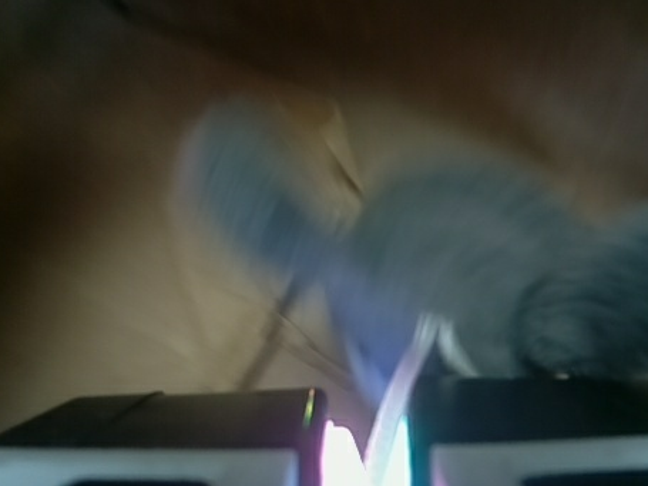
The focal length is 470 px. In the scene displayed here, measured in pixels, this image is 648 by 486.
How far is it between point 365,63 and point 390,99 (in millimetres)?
12

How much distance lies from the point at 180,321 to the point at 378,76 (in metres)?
0.086

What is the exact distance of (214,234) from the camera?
13.2 centimetres

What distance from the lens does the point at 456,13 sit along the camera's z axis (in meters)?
0.111

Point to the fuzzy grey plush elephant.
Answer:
(513, 264)

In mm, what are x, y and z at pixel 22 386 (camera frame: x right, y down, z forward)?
(-85, 40, 129)

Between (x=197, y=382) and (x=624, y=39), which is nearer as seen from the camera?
(x=624, y=39)

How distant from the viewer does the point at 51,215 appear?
0.451 ft

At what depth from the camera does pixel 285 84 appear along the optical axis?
135mm

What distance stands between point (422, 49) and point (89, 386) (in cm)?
12.7

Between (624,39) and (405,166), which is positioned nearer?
(624,39)

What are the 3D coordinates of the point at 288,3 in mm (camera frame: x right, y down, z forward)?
(-10, -64, 126)

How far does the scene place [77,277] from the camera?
0.134 m

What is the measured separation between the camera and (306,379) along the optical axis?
0.123 metres

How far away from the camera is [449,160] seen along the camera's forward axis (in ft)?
0.425

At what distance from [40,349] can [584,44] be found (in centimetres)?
16.0

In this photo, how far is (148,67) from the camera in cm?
14.2

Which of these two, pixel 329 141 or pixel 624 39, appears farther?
pixel 329 141
